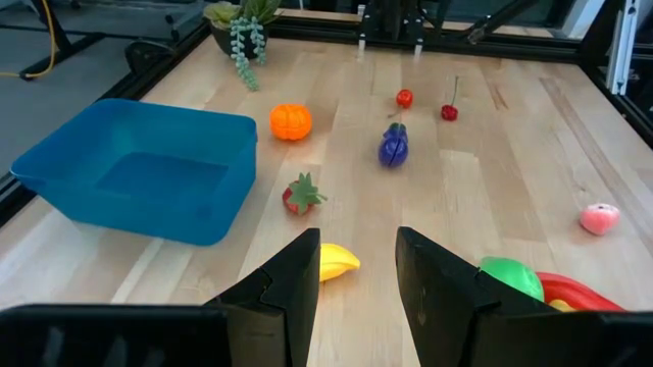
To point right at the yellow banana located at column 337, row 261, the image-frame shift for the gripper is down.
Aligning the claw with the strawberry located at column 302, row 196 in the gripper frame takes 37 millimeters left and 62 millimeters down.
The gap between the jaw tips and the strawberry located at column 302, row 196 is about 213 millimeters.
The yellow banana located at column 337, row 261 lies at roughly 264 millimeters from the camera.
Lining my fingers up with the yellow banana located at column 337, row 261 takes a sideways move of 5 millimeters left.
